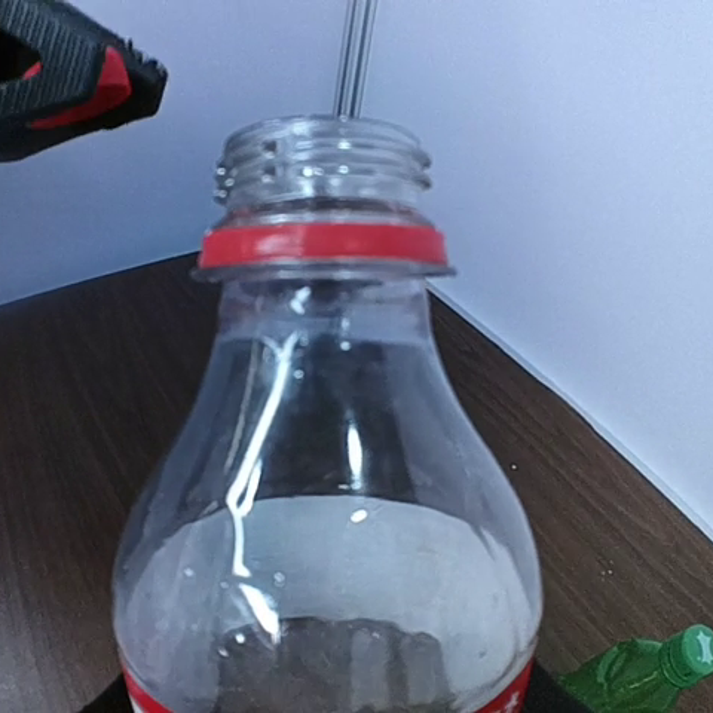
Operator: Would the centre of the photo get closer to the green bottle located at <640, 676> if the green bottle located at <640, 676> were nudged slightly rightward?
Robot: no
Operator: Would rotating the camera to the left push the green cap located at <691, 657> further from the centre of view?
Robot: yes
